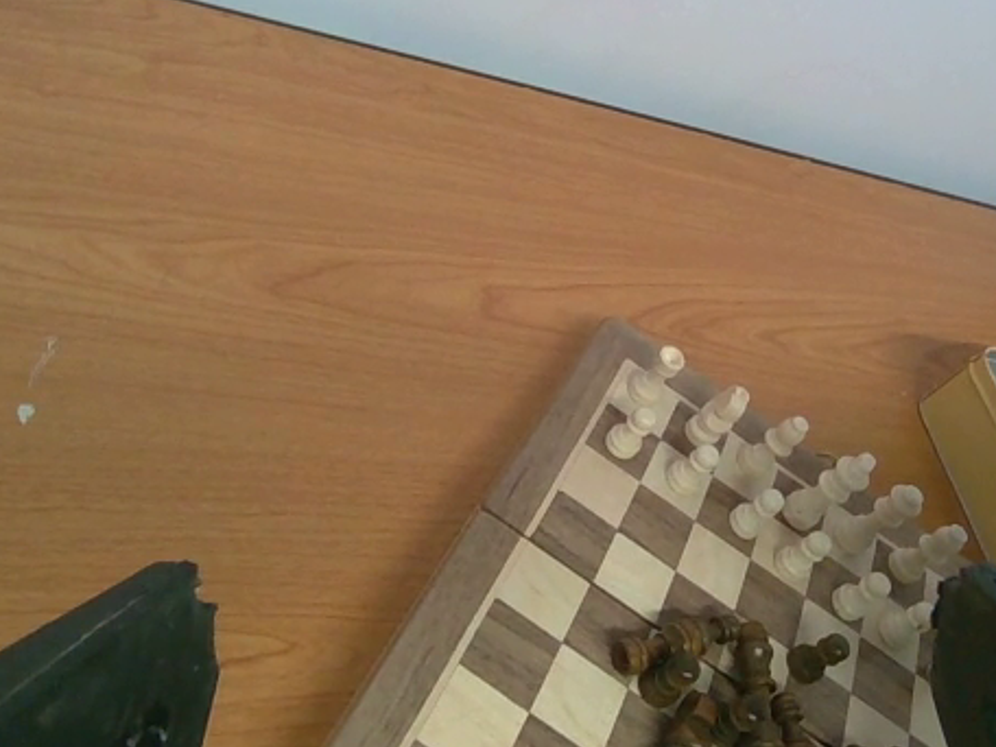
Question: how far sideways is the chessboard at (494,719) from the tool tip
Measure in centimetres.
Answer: 2.7 cm to the left.

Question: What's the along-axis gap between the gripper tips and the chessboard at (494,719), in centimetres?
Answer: About 13.8 cm.

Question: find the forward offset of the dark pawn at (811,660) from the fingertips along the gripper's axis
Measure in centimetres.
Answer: About 18.9 cm.

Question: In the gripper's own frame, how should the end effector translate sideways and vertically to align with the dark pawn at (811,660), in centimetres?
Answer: 10.0 cm to the right, 21.0 cm down.

